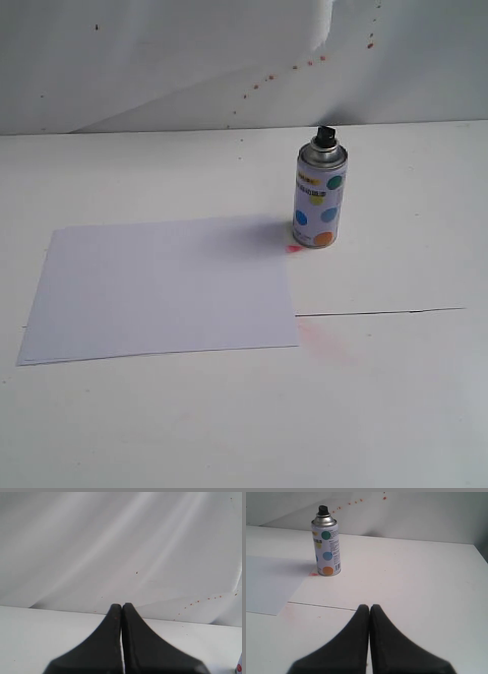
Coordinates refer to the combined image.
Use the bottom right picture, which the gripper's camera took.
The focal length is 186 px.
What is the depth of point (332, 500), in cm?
66.3
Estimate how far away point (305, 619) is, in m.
0.357
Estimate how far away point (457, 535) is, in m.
0.669
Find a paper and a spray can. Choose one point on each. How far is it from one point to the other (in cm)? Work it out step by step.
Paper: at (268, 585), depth ≈ 44.5 cm
Spray can: at (325, 548), depth ≈ 43.9 cm
Difference across the image ≈ 16.1 cm
Depth difference = 44.5 − 43.9 = 0.6 cm
Distance = √(difference across the image² + depth difference²) = √(16.1² + 0.6²) = 16.1 cm
